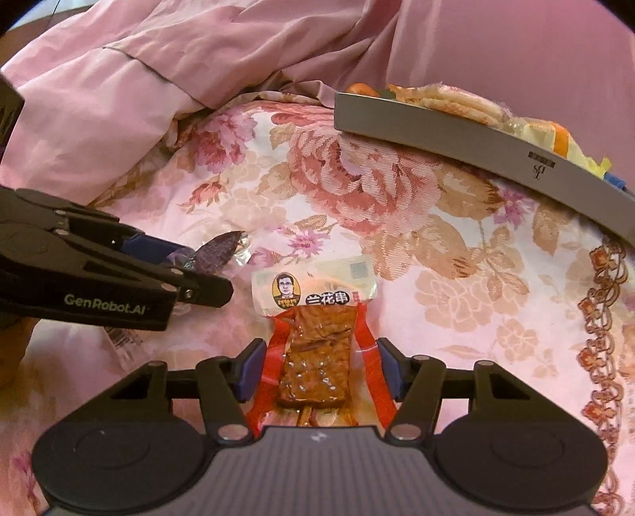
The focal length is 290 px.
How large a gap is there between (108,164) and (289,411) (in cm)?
28.5

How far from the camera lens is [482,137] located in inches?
7.07

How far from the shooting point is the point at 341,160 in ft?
0.83

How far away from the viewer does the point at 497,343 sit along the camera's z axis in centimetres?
16.3

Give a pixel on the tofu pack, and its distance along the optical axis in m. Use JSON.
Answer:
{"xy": [316, 349], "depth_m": 0.128}

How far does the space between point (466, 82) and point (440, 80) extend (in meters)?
0.04

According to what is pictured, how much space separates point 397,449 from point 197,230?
230 millimetres

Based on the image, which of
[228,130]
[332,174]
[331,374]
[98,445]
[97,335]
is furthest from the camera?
[228,130]

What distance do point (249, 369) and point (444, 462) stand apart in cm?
7.1

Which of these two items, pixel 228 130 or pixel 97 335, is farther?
pixel 228 130

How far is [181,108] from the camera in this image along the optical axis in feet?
0.86

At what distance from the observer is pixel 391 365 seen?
10.0 centimetres

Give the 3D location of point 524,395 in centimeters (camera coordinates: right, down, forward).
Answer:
(5.5, 3.2, 6.1)

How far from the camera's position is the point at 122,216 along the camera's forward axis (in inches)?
9.80

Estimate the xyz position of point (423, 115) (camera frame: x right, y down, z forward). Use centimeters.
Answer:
(8.0, -12.5, 19.4)

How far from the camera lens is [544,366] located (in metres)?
0.15

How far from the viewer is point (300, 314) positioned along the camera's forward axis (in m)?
0.14

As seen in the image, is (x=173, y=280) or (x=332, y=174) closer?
(x=173, y=280)
